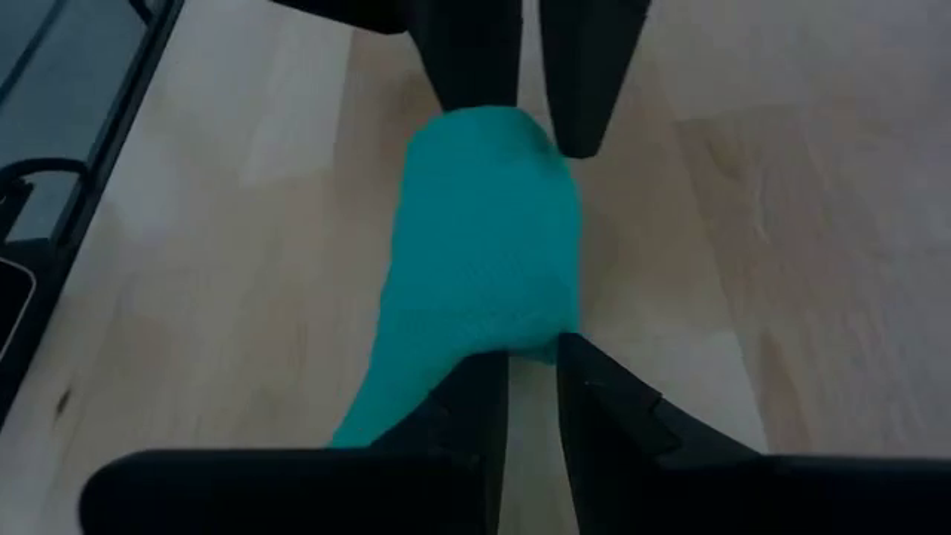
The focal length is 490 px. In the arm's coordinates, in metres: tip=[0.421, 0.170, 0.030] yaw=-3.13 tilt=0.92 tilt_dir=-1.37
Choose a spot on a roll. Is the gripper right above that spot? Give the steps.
Roll: at (483, 225)
Where the gripper would land: (526, 353)
Error right in the picture ≈ -0.006 m
Error up in the picture ≈ 0.025 m
Picture right, in the arm's axes = (cos(yaw), sin(yaw)) = (cos(-3.13), sin(-3.13)) = (-1.000, -0.012)
Picture up, in the arm's axes = (-sin(yaw), cos(yaw)) = (0.012, -1.000)
Move = error right · picture right + error up · picture up = -0.006 · (-1.000, -0.012) + 0.025 · (0.012, -1.000) = (0.006, -0.025) m
Goal = tip + move = (0.421, 0.170) + (0.006, -0.025) = (0.427, 0.145) m
Distance to move = √(0.006² + (-0.025)²) = 0.026 m
Lined up (within 0.02 m)? 0.026 ≥ 0.02, so no
